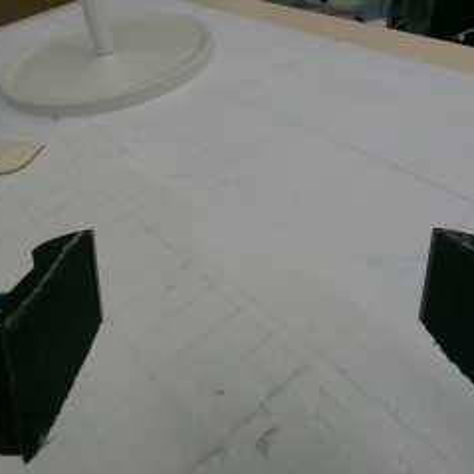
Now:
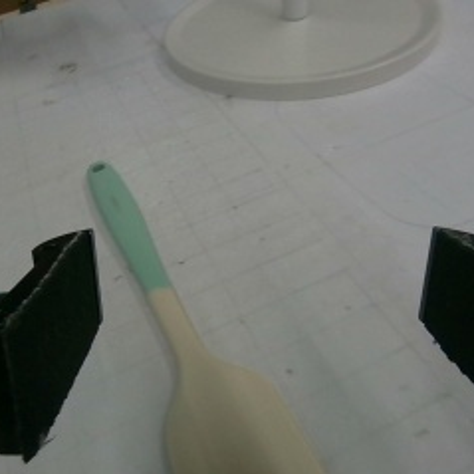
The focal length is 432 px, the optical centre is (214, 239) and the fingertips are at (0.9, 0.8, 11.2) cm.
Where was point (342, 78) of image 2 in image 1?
[137, 90]
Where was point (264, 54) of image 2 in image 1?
[81, 82]
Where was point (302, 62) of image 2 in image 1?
[110, 83]
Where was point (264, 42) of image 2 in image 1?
[82, 73]
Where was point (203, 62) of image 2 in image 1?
[32, 95]
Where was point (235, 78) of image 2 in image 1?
[58, 102]
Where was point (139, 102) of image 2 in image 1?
out of view
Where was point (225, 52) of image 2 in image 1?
[50, 85]
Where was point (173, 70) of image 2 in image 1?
[10, 105]
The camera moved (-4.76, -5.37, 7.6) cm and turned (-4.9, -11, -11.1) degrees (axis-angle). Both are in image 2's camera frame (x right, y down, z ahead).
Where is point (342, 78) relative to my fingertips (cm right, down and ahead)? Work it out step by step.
Match in image 1: (137, 90)
Lens distortion: small
With the camera's turn undone = (137, 90) rotated by (4.9, 11, 11.1) degrees = (253, 45)
Shift in x = 253 - 342 = -89 px
Pixels from centre = 253 - 214 = 39 px
Depth = (focal length * move right - pixels from centre * move ahead) / shift = (432 * (-4.76) - 39 * 7.6) / (-89) = (-2056.32 - 296.4) / (-89) = -2352.72 / (-89) = 26.4 cm
Right of the camera = (x - centre x) * depth / focal length = (342 - 214) * 26.4 / 432 = 7.8 cm
Down from the camera = (y - centre y) * depth / focal length = (78 - 239) * 26.4 / 432 = -9.8 cm
From the fingertips = (right, down, depth) - fingertips = (7.8, -9.8, 26.4) - (0.9, 0.8, 11.2) = (6.9, -10.6, 15.2) cm
Between the fingers? no
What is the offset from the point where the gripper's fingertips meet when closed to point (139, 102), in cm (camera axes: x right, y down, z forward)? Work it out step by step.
Match in image 1: out of view, so can't triangulate
Estimated depth: about 29.7 cm
Right of the camera = (x - centre x) * depth / focal length = (139 - 214) * 29.7 / 432 = -5.2 cm
Down from the camera = (y - centre y) * depth / focal length = (102 - 239) * 29.7 / 432 = -9.4 cm
From the fingertips = (right, down, depth) - fingertips = (-5.2, -9.4, 29.7) - (0.9, 0.8, 11.2) = (-6.1, -10.2, 18.5) cm
Between the fingers? no
